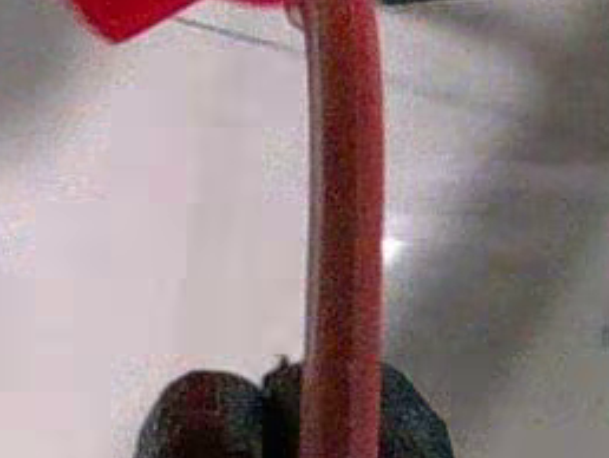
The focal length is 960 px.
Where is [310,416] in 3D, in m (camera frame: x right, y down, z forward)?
(0.000, 0.013, 0.063)

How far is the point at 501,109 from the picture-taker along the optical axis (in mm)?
974

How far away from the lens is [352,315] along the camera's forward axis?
0.064 m

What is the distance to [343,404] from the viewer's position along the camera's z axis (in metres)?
0.062

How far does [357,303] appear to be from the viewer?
0.064 meters

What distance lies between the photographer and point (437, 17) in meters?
0.915

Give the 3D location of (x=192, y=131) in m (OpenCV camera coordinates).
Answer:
(-0.095, -0.081, 0.794)

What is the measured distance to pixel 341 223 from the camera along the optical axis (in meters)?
0.065

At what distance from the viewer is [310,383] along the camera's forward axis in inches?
2.50

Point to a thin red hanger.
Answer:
(334, 293)

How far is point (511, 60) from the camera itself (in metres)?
0.975
